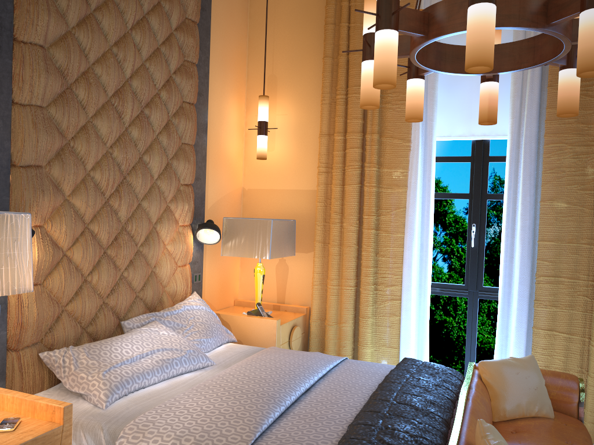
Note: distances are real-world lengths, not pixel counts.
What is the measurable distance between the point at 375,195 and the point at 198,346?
5.80 ft

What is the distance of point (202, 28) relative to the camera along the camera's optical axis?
12.6ft

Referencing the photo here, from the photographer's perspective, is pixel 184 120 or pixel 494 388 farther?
pixel 184 120

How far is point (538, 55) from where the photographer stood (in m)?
2.21

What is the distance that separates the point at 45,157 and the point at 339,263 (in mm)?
2320

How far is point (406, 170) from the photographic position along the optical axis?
395 cm

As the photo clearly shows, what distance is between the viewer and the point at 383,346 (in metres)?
4.05

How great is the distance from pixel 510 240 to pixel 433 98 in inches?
47.5

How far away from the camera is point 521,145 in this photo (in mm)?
3699

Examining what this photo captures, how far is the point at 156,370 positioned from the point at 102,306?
58 cm

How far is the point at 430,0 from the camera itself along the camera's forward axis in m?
3.93

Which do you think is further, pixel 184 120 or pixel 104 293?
pixel 184 120

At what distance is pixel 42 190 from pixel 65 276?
47 centimetres

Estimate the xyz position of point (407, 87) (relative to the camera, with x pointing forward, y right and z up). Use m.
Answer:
(2.53, 0.54, 0.72)

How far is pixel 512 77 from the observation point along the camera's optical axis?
12.2ft

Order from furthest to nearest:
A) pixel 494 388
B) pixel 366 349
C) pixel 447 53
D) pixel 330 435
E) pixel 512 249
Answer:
pixel 366 349 > pixel 512 249 > pixel 494 388 > pixel 447 53 > pixel 330 435

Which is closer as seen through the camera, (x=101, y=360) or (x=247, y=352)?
(x=101, y=360)

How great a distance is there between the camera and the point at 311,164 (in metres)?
4.40

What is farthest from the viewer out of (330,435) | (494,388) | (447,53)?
(494,388)

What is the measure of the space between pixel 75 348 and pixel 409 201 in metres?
2.53

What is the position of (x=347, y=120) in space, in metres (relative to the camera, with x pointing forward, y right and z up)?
(4.06, 0.40, 0.89)

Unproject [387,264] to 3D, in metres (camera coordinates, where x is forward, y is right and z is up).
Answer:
(4.02, 0.71, -0.24)

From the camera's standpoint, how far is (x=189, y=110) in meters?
3.67
